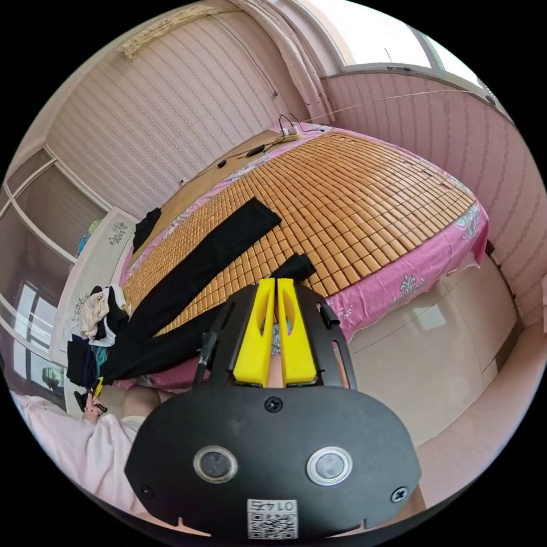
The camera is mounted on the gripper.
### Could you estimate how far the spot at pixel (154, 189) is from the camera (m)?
approximately 1.404 meters

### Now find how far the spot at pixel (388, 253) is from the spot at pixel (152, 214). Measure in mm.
approximately 2010 millimeters

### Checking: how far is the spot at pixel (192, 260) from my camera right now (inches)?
approximately 21.6 inches

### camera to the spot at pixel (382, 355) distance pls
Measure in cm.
approximately 55.0 centimeters

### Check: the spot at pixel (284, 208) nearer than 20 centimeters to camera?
no

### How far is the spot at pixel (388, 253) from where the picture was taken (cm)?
approximately 26.5 centimeters

